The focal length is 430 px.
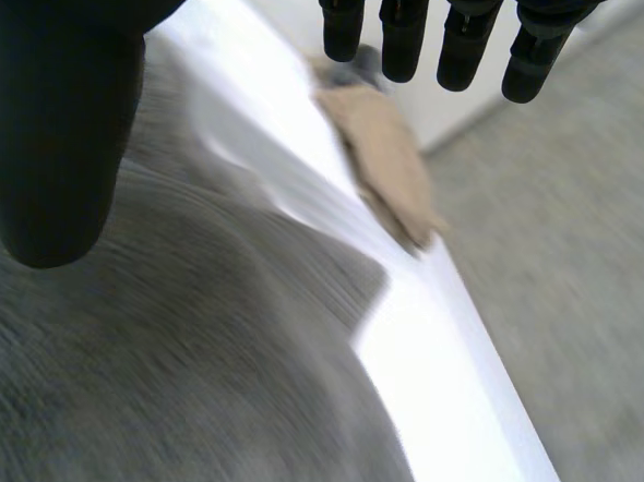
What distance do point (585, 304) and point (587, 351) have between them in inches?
2.68

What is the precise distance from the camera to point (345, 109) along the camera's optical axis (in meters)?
0.590

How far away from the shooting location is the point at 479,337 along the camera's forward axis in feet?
2.068

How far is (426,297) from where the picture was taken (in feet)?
1.687

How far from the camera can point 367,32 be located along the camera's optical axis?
0.684 m

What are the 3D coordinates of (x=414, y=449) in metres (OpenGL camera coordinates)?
(0.063, -0.143, -0.296)

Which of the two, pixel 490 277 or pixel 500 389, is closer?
pixel 500 389

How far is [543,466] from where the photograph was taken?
0.532 meters

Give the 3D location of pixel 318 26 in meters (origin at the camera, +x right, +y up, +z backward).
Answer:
(-0.006, 0.328, -0.649)

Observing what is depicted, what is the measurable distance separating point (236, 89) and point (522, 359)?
56.2 cm

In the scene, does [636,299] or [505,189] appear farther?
[505,189]

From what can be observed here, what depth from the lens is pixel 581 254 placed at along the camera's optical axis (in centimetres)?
65.7

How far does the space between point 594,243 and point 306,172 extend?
0.491 meters

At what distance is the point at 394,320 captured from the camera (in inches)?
15.55

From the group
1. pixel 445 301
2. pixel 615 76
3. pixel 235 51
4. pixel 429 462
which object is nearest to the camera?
pixel 429 462

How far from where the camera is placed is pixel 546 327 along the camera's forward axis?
650 millimetres

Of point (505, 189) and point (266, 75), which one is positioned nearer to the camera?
point (266, 75)

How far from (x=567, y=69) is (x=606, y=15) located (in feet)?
0.354

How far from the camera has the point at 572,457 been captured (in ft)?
1.863

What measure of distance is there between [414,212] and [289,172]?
0.173 metres

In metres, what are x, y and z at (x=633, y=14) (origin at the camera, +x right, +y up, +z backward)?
(0.557, 0.405, -0.755)

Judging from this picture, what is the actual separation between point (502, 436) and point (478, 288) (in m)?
0.316

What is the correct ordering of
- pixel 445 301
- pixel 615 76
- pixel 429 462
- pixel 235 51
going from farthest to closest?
1. pixel 615 76
2. pixel 445 301
3. pixel 235 51
4. pixel 429 462
